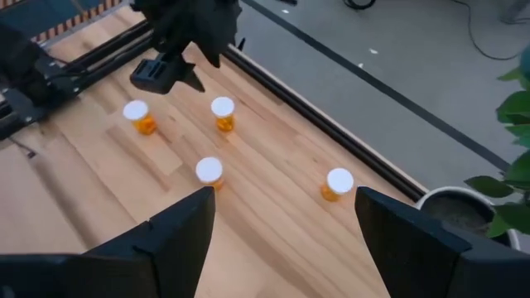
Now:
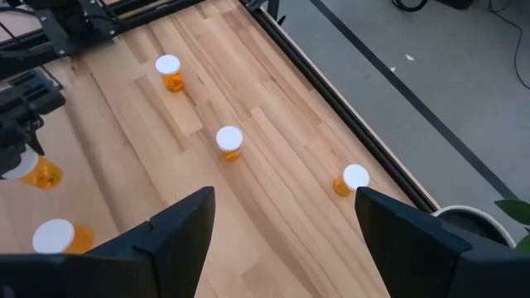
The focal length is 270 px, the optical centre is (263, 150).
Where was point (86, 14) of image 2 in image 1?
[47, 77]
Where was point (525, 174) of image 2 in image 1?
[507, 137]
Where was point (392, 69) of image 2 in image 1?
[360, 65]
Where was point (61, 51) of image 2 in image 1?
[28, 118]
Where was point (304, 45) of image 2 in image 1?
[271, 61]
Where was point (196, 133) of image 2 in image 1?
[177, 170]
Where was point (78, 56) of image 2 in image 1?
[46, 120]
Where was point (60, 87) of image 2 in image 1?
[32, 154]
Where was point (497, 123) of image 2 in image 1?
[469, 95]
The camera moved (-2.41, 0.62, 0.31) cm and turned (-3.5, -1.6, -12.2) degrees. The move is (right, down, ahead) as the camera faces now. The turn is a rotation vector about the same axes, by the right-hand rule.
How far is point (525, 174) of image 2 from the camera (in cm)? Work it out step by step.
Match in image 1: (507, 137)
Lens distortion: small
With the camera's turn undone = (507, 137) rotated by (3.5, 1.6, 12.2) degrees = (520, 174)
Disparity in x = 520 − 525 = -5 px, too small to triangulate
Depth ≈ 152.3 cm
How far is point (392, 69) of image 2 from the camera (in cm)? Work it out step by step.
Match in image 1: (360, 65)
Lens distortion: small
With the camera's turn undone = (360, 65) rotated by (3.5, 1.6, 12.2) degrees = (389, 70)
Disparity in x = 389 − 392 = -3 px, too small to triangulate
Depth ≈ 174.0 cm
